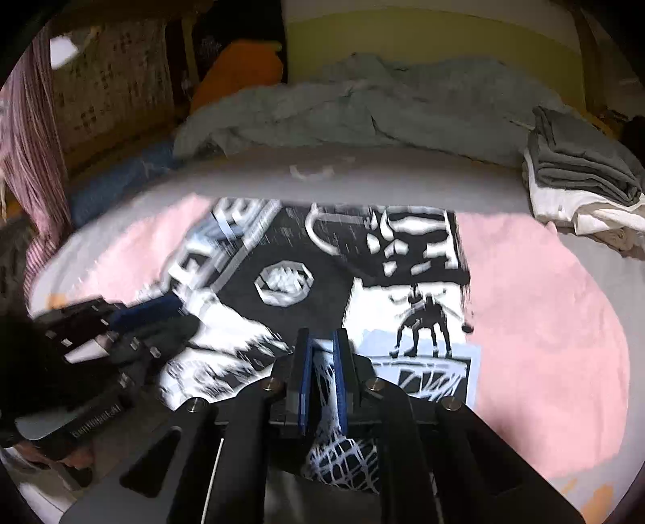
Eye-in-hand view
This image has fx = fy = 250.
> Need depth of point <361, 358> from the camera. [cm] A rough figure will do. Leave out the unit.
10
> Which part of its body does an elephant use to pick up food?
Its trunk
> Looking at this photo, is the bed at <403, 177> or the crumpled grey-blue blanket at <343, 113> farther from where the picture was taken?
crumpled grey-blue blanket
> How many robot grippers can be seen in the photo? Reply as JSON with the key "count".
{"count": 2}
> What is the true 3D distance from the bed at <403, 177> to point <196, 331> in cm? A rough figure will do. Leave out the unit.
32
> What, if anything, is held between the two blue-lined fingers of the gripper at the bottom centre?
The gripper doesn't appear to be holding anything; its fingers are open above the printed fabric.
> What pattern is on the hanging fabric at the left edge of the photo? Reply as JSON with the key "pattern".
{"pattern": "stripes"}
